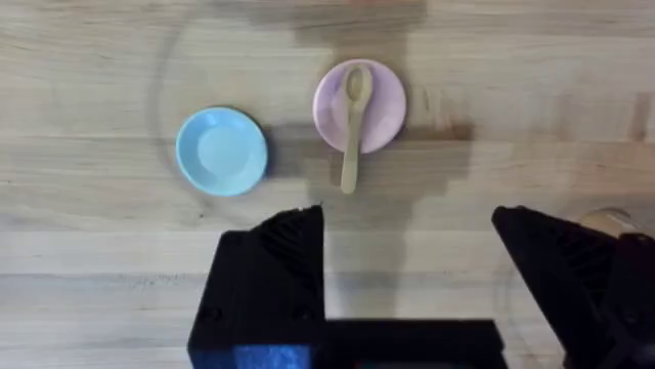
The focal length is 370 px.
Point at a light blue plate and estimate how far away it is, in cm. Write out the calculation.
Position in the image: (221, 153)
Endpoints: (176, 152), (266, 152)
Apparent size = 266 − 176 = 90 px
Actual size ≈ 7.7 cm
Distance = focal length × actual size / apparent size = 370 × 7.7 / 90 = 31.7 cm
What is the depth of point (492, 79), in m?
0.323
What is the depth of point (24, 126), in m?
0.320
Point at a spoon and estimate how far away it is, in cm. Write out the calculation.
Position in the image: (355, 87)
Endpoints: (356, 64), (356, 180)
Apparent size = 180 − 64 = 116 px
Actual size ≈ 9.8 cm
Distance = focal length × actual size / apparent size = 370 × 9.8 / 116 = 31.3 cm
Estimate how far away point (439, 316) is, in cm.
40.4
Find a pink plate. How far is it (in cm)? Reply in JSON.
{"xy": [387, 104], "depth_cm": 31.8}
